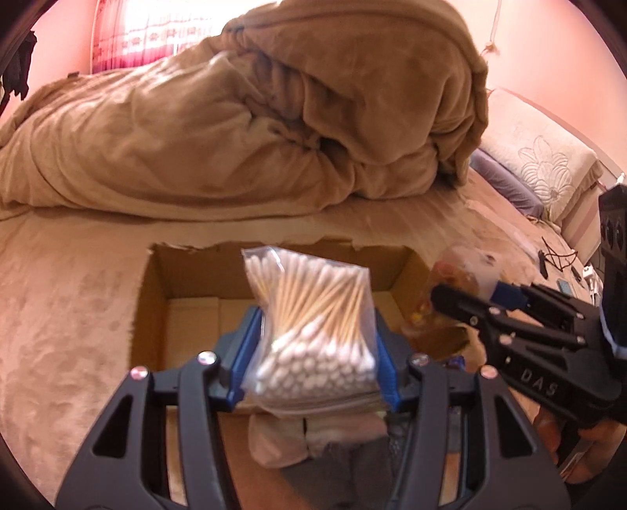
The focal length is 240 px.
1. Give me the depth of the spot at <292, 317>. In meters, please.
0.096
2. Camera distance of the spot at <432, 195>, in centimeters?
52.5
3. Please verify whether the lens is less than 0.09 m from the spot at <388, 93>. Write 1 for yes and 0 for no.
0
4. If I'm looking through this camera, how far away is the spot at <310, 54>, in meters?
0.204
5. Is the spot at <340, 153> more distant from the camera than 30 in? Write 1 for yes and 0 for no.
0
